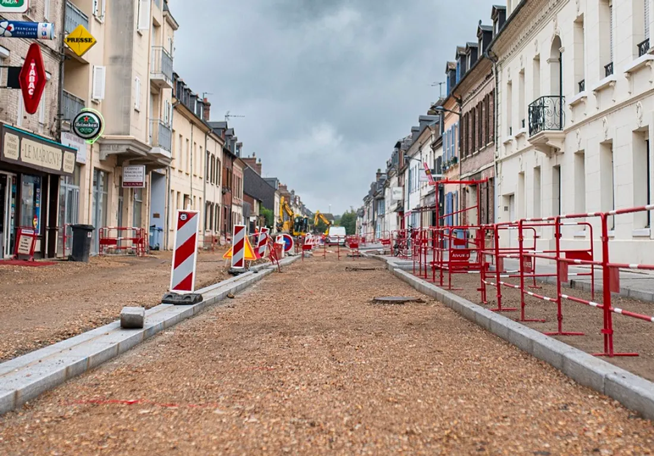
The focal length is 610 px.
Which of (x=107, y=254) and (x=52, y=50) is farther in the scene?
(x=107, y=254)

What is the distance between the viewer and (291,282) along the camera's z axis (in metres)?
14.6

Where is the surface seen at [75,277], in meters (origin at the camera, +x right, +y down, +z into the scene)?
(-5.60, 1.11, 13.66)

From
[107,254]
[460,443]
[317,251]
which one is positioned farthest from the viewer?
[317,251]

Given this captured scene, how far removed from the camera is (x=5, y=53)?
16.3 m

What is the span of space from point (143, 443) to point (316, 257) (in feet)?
94.7

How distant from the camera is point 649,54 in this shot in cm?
1276

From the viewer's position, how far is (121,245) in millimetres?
25453

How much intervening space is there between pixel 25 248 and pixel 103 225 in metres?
7.39

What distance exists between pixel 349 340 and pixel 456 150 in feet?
98.2

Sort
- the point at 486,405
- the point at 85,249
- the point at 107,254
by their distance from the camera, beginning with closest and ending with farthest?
1. the point at 486,405
2. the point at 85,249
3. the point at 107,254

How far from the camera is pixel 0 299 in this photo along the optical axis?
9.09m

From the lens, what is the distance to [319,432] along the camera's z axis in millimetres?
3430

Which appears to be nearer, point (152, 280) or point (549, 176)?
point (152, 280)

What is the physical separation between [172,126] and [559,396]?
1270 inches

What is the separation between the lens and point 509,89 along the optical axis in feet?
80.1

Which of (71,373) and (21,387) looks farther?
(71,373)

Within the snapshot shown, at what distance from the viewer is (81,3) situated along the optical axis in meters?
21.9

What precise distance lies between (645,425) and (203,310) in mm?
6598

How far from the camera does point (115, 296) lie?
9.94 m

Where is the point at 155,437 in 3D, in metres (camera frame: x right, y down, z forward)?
(-0.94, 1.15, 3.37)

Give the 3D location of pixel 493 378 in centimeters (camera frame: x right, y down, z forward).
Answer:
(126, 114, 467)

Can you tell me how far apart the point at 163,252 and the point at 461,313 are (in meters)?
23.1
